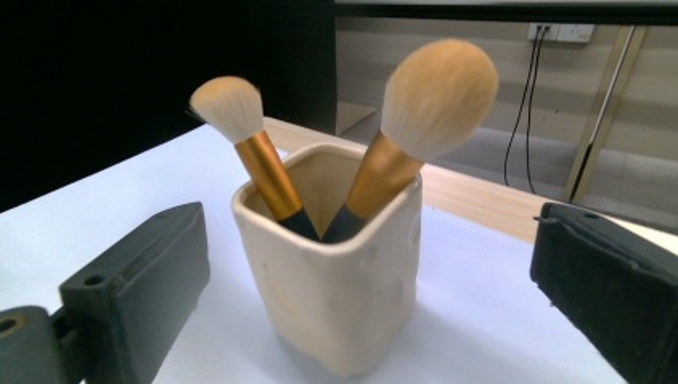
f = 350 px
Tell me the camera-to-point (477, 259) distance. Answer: 27.3 cm
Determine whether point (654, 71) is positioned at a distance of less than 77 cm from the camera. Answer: no
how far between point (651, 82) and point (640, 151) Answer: 21.9 cm
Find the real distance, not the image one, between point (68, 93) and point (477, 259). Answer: 78.6 cm
